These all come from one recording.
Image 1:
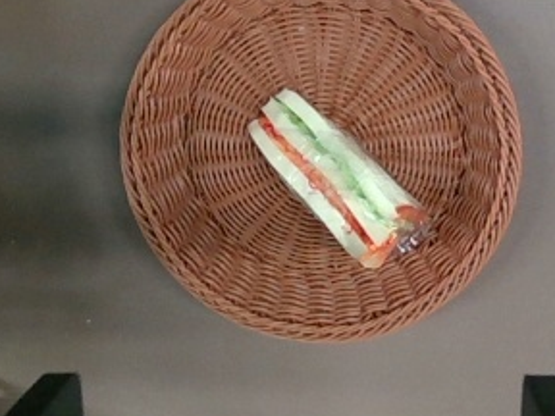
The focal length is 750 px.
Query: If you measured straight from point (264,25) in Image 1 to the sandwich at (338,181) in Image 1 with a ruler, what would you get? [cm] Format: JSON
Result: {"value_cm": 14.0}
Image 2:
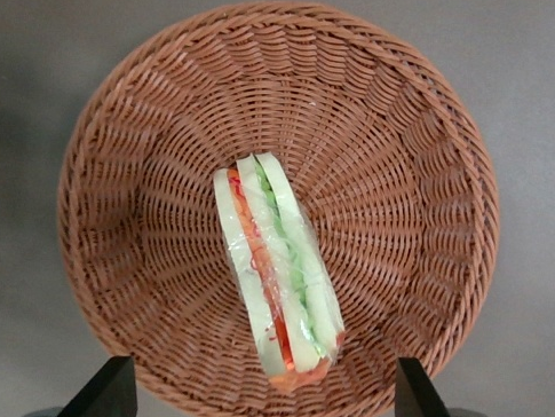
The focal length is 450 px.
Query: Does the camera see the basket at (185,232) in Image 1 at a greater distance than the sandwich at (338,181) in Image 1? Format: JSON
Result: {"value": true}
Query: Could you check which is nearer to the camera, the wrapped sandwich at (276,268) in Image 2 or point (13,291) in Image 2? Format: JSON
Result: {"value": "wrapped sandwich at (276,268) in Image 2"}
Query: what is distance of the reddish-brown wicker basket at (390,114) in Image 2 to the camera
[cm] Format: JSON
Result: {"value_cm": 30.4}
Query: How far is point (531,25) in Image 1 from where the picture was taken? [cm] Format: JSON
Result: {"value_cm": 54.2}
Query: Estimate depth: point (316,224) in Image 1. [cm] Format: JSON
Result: {"value_cm": 60.4}
